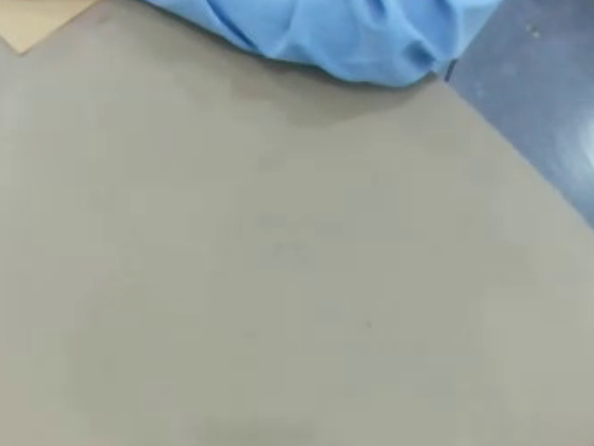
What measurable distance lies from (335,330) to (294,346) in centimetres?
3.2

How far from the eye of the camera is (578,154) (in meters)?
1.629

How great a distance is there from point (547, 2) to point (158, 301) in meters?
1.798

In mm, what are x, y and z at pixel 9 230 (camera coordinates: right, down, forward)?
(-223, 1, 467)

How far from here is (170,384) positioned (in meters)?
0.434

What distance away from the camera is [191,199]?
1.604 ft

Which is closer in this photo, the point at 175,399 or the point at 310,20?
the point at 175,399

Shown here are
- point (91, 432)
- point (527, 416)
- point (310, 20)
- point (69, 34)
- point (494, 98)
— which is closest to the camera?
point (91, 432)

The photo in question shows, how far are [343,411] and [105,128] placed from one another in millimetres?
291

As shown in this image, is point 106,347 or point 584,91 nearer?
point 106,347

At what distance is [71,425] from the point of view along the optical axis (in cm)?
41.6

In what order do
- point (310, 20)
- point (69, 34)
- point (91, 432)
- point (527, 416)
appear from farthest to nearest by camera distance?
point (69, 34) > point (310, 20) > point (527, 416) > point (91, 432)

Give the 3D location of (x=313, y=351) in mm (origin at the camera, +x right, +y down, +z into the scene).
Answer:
(12, 91, 452)

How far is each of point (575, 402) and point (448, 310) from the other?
126mm

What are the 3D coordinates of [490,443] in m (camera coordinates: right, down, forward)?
(0.143, 0.159, 0.437)

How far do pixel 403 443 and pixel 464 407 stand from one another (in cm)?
5.3

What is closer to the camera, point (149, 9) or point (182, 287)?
point (182, 287)

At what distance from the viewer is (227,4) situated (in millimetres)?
505

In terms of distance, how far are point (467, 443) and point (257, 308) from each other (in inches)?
7.19

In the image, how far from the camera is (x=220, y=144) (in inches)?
20.04

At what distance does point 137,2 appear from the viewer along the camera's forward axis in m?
0.559

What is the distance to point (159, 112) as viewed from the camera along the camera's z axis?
20.29 inches

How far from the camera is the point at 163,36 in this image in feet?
1.790
